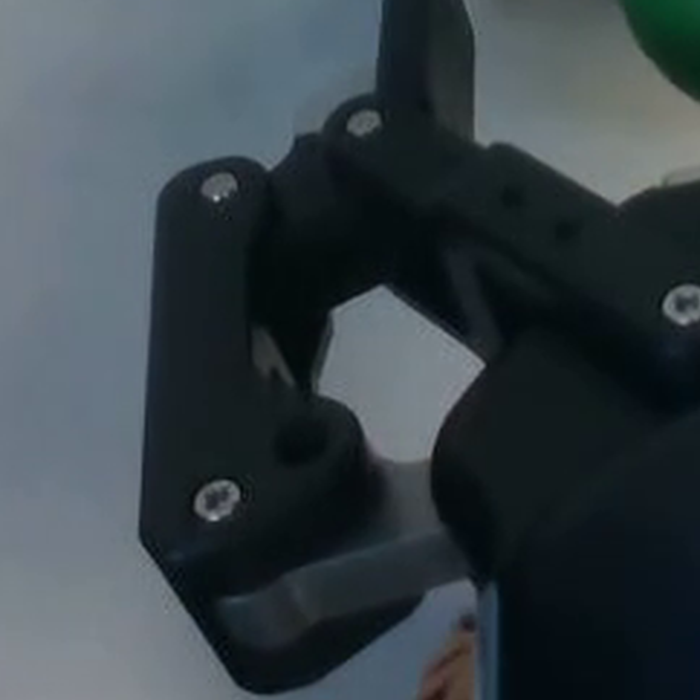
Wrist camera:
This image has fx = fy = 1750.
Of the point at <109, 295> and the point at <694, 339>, the point at <694, 339> is higher.
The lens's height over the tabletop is 0.22 meters.
